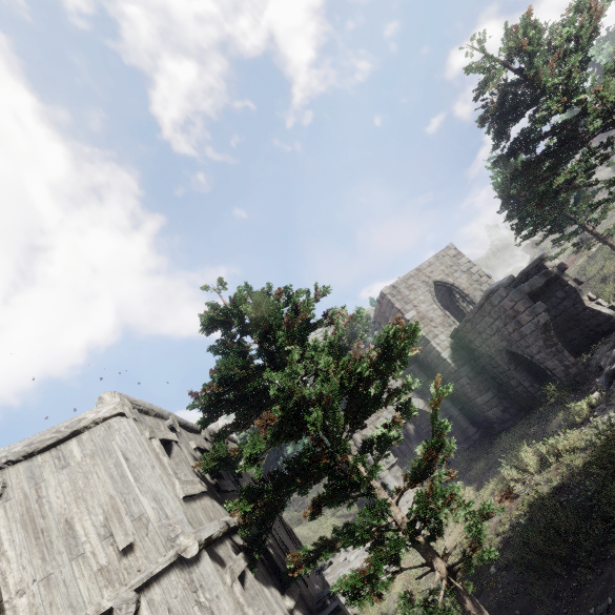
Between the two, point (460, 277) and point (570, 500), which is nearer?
point (570, 500)

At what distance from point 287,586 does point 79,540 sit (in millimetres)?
4896

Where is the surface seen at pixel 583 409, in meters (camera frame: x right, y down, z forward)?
(9.58, 3.57, 11.75)

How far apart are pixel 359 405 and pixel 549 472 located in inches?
312

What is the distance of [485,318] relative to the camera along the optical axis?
52.1 ft

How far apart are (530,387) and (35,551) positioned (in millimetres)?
18186

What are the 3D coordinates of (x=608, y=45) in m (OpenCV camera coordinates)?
(58.13, -50.42, 68.21)

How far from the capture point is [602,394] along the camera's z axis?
1134 cm

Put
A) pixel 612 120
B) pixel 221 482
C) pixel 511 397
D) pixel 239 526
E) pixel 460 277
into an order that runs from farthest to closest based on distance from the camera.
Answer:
1. pixel 460 277
2. pixel 511 397
3. pixel 612 120
4. pixel 221 482
5. pixel 239 526

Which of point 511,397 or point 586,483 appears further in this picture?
point 511,397

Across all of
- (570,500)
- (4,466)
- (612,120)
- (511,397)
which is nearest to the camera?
(4,466)

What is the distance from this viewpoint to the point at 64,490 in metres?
5.17

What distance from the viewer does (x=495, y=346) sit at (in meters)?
16.3

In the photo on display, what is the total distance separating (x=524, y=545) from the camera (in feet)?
28.0

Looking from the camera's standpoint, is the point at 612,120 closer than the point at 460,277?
Yes

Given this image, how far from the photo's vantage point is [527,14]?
1143cm

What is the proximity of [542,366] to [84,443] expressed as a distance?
53.5 feet

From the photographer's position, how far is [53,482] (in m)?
5.26

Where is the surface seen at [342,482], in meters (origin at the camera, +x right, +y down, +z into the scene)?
(0.63, 3.22, 6.07)

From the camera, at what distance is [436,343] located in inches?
749

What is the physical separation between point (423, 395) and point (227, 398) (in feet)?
51.4

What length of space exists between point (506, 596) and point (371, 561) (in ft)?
18.3

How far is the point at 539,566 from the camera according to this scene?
7.72 m
